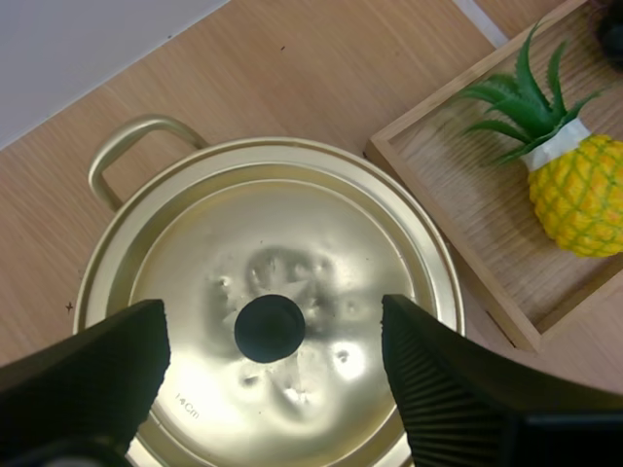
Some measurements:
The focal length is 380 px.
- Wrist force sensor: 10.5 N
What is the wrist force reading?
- 10.5 N
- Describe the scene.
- A gold-coloured pot with its lid on sits on a wood-grain surface, below the black fingers of a gripper. To the right is a wooden tray holding a toy-like yellow pineapple with green leaves. Part of a dark object is also visible at the upper right edge.
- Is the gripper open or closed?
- The gripper is open.
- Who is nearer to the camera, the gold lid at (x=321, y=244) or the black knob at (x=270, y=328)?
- The nearer one is the black knob.
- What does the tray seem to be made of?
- The tray seems to be made of wood.
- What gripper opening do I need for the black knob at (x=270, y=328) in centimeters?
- My estimate is 2.9 cm.
